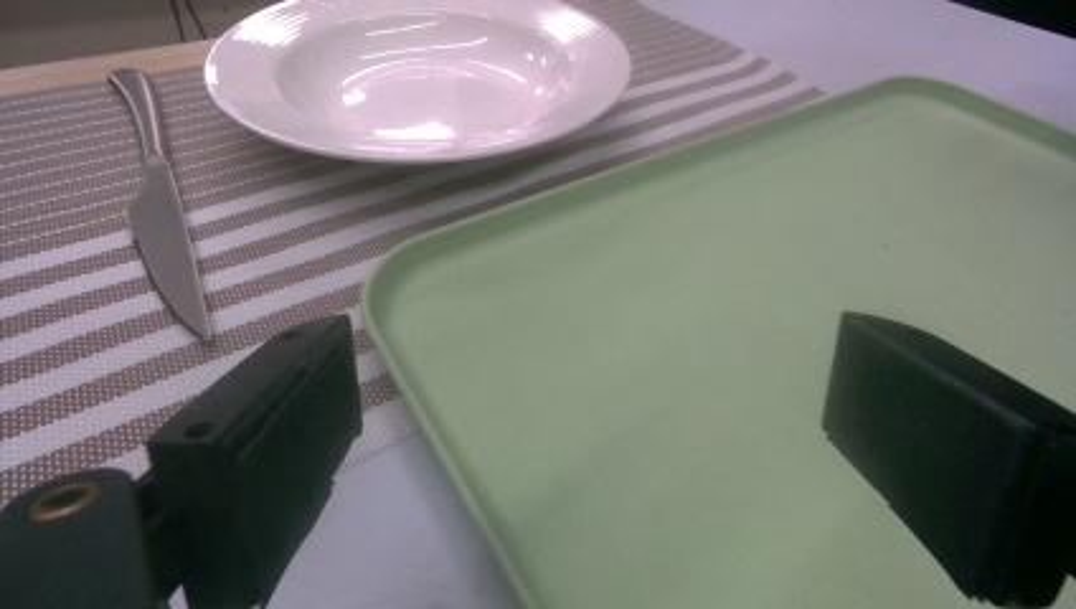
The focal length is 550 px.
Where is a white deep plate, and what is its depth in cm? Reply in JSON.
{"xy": [419, 77], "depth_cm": 32.1}
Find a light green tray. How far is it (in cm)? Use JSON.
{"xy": [709, 293], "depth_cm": 21.8}
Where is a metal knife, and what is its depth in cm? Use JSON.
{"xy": [163, 229], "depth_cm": 22.3}
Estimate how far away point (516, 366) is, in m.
0.189
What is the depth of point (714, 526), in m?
0.155
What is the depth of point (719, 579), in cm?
14.6
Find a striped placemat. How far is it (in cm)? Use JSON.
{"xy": [77, 315], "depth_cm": 19.3}
